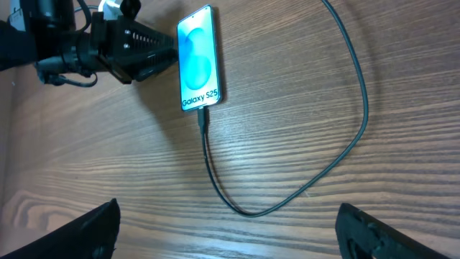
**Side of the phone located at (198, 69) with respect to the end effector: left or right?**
It's left for the phone located at (198, 69).

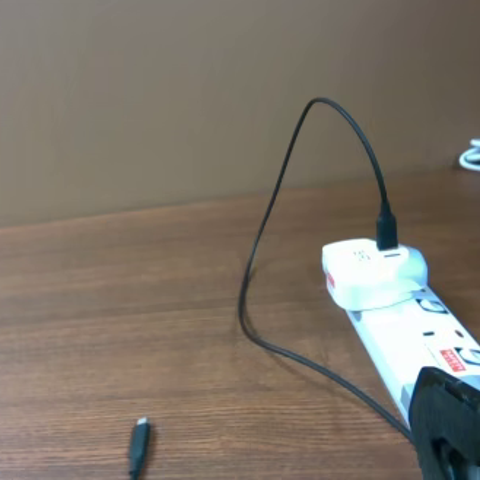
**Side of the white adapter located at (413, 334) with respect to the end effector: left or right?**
It's right for the white adapter located at (413, 334).

